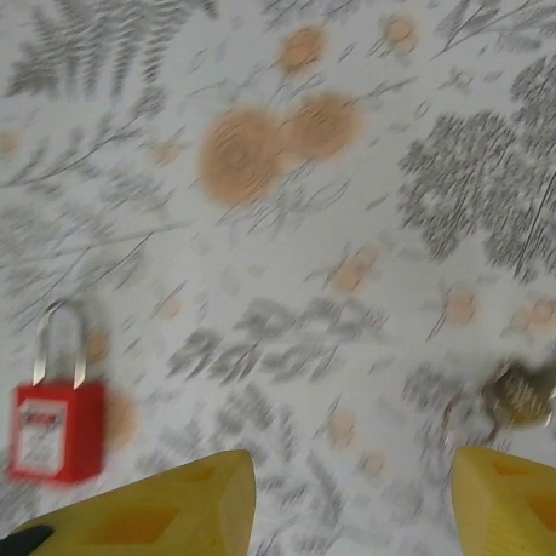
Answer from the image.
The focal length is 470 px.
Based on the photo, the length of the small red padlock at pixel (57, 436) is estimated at 3.5 inches.
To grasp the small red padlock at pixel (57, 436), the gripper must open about 1.6 inches.
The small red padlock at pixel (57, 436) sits 8.5 inches from the camera.
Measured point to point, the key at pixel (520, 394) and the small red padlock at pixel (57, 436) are 8.0 inches apart.
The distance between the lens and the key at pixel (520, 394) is 6.9 inches.
